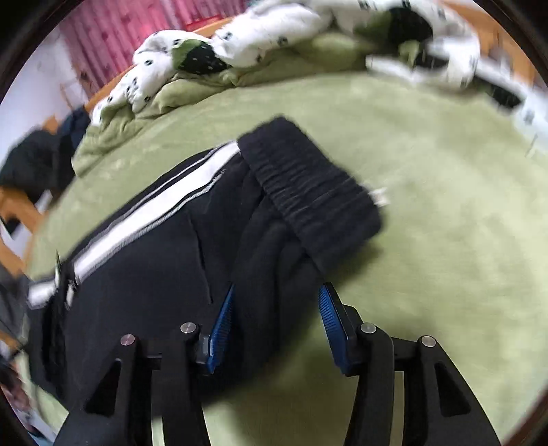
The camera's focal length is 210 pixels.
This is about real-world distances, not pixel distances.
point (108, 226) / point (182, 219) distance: 0.150 meters.
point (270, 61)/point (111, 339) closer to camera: Point (111, 339).
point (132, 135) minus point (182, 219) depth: 0.352 meters.
